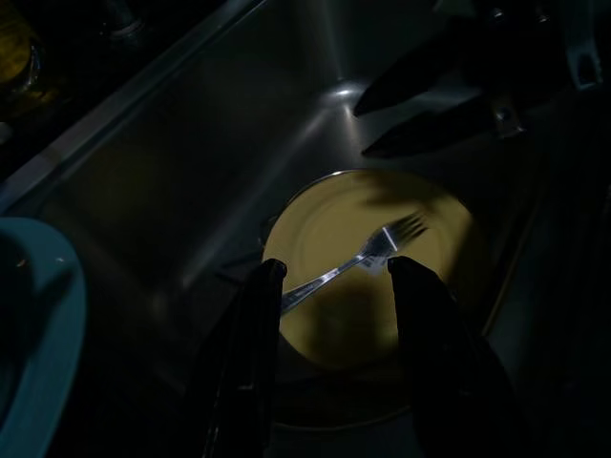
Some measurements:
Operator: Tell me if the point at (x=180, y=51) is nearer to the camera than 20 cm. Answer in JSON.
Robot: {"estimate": false}
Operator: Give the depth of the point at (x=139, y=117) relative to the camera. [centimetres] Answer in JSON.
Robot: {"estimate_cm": 36.5}
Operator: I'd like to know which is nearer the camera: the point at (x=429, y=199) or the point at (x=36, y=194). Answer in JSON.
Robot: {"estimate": "point at (x=36, y=194)"}
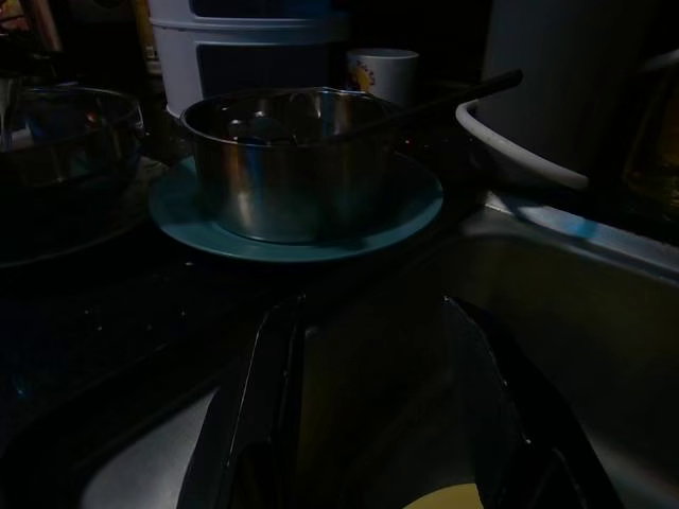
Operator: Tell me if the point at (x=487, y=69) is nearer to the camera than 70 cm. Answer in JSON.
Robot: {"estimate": true}
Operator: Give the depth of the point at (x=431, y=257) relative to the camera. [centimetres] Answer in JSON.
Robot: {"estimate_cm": 33.5}
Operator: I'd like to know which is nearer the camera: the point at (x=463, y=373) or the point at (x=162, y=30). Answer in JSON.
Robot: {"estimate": "point at (x=463, y=373)"}
